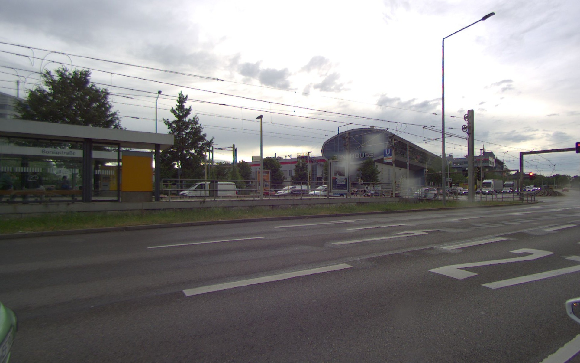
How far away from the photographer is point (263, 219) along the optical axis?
11.7 meters

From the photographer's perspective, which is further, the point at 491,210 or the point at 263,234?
the point at 491,210

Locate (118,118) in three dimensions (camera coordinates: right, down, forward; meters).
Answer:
(-18.13, -6.57, 31.09)

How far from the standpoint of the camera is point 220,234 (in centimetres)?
840

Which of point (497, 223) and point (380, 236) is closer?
point (380, 236)

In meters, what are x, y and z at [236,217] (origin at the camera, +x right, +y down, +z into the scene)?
(-2.11, 1.22, 11.35)

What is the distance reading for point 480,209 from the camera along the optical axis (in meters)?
17.0

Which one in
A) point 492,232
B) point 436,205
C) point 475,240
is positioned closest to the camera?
point 475,240

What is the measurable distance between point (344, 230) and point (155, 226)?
608 centimetres

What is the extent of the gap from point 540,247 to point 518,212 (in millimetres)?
9737

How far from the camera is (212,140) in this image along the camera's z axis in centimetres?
3748

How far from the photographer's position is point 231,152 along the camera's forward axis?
48351 millimetres

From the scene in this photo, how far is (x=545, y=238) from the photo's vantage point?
8.30 m

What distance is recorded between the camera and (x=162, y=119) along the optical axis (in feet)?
114

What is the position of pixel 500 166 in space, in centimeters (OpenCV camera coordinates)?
(4672, -363, 6689)

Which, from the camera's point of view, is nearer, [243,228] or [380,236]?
[380,236]

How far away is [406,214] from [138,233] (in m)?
11.3

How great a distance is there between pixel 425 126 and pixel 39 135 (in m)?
27.3

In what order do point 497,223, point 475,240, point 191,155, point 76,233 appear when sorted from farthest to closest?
point 191,155 > point 497,223 > point 76,233 > point 475,240

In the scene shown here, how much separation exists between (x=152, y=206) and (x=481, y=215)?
14.6 m

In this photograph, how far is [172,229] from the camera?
9127 millimetres

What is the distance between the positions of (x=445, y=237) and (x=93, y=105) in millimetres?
34391

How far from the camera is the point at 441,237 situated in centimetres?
824
